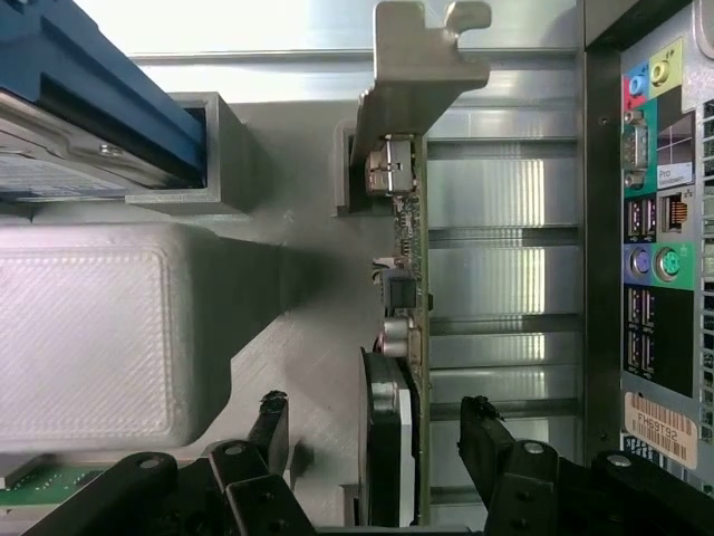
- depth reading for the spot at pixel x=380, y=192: 13cm
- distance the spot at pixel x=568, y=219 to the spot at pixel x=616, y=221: 2cm
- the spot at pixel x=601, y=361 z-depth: 19cm
